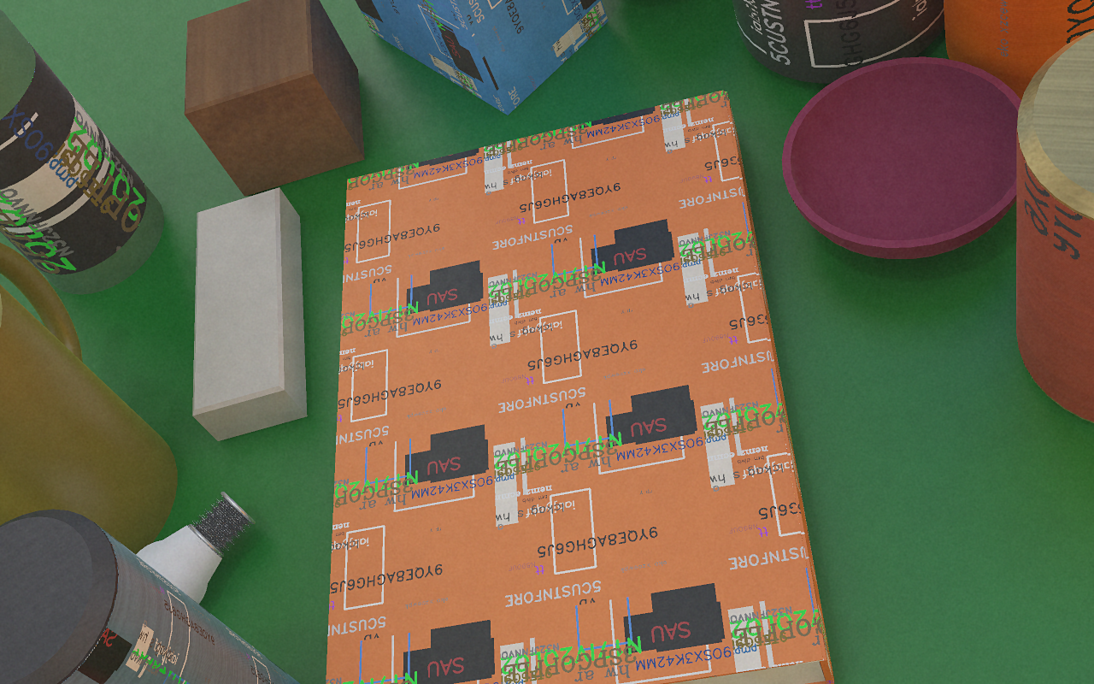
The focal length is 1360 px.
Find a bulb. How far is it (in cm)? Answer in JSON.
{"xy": [197, 548], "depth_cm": 46.7}
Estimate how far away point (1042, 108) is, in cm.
35.8
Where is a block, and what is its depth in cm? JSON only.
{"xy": [249, 316], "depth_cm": 51.7}
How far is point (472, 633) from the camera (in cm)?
41.7
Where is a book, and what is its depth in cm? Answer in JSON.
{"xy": [567, 420], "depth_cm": 45.0}
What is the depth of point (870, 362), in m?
0.457
